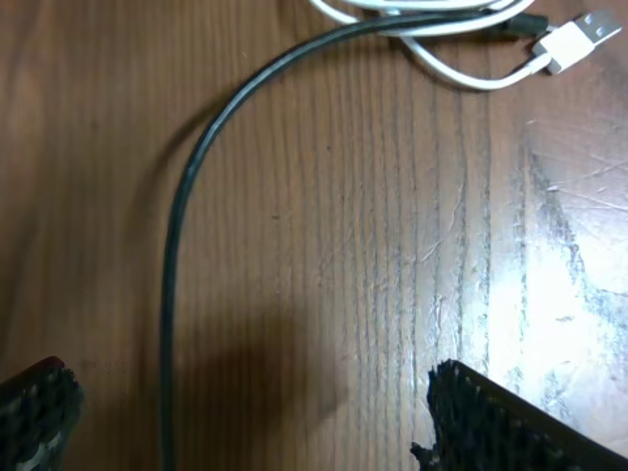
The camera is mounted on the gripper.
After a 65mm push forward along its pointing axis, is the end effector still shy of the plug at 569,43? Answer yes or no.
yes
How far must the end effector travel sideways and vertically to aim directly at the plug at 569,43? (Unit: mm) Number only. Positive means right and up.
[118, 68]
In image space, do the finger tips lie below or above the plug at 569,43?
below
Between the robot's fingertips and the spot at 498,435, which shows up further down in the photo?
the spot at 498,435
